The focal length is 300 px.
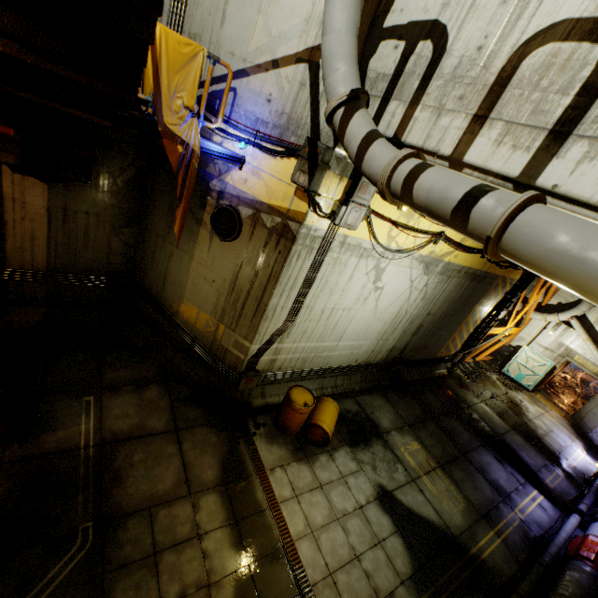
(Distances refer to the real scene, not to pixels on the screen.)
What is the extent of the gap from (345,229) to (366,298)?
2.64 m

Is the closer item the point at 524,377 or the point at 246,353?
the point at 246,353

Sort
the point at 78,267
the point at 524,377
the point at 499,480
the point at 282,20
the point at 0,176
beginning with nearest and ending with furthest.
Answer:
1. the point at 282,20
2. the point at 0,176
3. the point at 78,267
4. the point at 499,480
5. the point at 524,377

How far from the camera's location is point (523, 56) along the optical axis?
3.02 m

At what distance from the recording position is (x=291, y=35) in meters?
5.21

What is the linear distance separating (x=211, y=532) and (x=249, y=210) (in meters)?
6.44

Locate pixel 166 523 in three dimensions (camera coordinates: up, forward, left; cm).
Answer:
(-417, 554, 245)

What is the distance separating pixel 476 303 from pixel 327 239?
9096mm

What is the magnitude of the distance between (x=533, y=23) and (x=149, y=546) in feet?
29.1

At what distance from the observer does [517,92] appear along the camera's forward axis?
10.0 feet

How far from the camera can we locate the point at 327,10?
3.89 meters

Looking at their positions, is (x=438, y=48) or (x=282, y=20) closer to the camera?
(x=438, y=48)

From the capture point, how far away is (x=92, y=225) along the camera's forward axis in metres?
7.46

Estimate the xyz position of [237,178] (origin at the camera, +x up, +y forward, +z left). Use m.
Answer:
(2.57, 6.39, 1.31)

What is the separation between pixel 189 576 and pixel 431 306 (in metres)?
9.79

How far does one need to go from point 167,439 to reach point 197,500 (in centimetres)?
150

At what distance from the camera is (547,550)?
317 inches

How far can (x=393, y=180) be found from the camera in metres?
3.51

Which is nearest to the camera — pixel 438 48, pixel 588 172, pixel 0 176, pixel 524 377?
pixel 588 172

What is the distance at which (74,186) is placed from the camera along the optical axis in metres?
6.83

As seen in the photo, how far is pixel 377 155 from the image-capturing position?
3.72m

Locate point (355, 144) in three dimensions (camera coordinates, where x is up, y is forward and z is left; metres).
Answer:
(2.04, 3.95, -0.75)
